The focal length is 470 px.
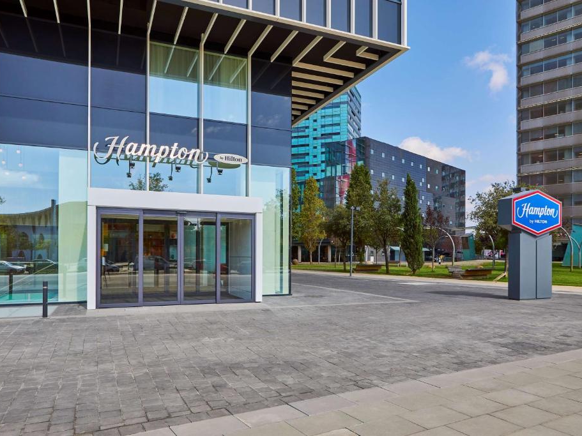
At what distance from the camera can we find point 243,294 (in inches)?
628

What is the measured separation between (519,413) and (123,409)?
4.47 m

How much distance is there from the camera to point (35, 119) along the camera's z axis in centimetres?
1487

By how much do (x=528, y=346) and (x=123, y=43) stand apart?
15.1 meters

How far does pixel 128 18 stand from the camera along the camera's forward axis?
50.9 feet

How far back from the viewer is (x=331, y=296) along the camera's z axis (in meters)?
18.6

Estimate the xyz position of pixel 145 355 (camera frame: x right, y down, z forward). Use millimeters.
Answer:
(-2500, 2370, 8041)

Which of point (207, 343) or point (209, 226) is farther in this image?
point (209, 226)

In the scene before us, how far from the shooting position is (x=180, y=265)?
14753 millimetres

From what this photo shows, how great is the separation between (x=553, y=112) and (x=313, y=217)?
4221cm

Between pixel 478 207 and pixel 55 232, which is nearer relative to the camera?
pixel 55 232

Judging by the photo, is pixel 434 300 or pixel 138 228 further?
pixel 434 300

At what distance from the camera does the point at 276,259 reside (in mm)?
17808

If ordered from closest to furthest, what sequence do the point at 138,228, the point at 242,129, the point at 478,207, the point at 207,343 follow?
the point at 207,343 → the point at 138,228 → the point at 242,129 → the point at 478,207

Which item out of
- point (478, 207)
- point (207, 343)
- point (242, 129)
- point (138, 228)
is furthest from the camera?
point (478, 207)

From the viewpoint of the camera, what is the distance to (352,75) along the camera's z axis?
20101mm

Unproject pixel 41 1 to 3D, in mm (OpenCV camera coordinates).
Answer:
(-7681, -6680, 14491)

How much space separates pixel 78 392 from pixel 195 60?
1376 cm

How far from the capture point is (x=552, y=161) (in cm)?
7173

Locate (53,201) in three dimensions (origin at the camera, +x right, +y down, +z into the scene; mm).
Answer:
(-7605, -534, 15076)

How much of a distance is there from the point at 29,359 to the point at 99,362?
123 cm

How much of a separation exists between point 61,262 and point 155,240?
10.4ft

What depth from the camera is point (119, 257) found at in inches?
561
